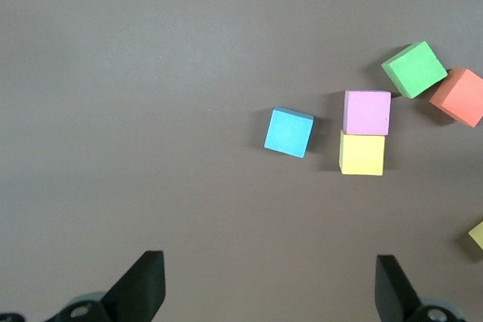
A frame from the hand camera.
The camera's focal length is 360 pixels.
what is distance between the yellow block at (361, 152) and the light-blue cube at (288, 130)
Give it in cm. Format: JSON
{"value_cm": 11.1}
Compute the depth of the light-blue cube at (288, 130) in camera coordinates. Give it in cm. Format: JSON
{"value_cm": 53.4}
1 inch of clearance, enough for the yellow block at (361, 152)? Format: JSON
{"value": false}
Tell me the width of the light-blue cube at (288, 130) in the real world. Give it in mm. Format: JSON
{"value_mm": 59}
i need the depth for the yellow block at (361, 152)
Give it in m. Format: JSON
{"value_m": 0.528}
